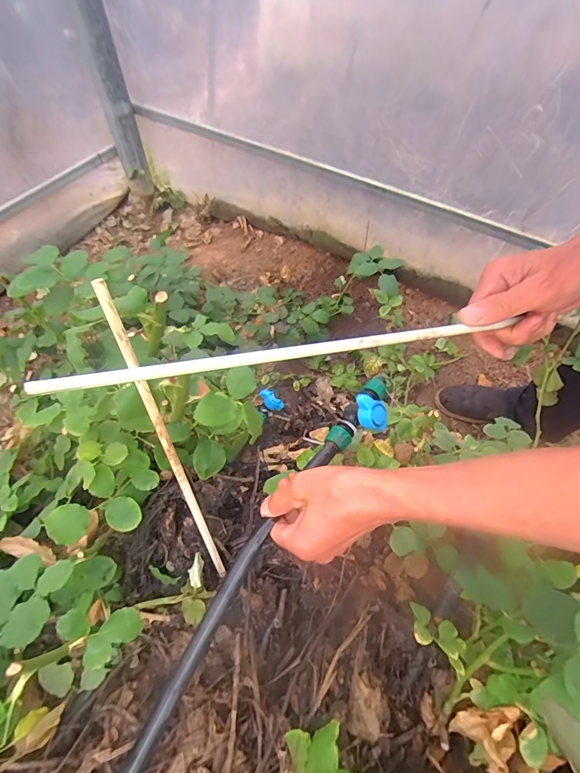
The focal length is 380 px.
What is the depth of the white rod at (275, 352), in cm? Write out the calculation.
Opposite edges: (24, 389), (517, 321)
Actual size ≈ 34.7 cm
Size in the image = √((517 − 24)² + (389 − 321)²) = 498 px
Distance = focal length × actual size ÷ size in the image = 380 × 34.7 ÷ 498 = 26.5 cm
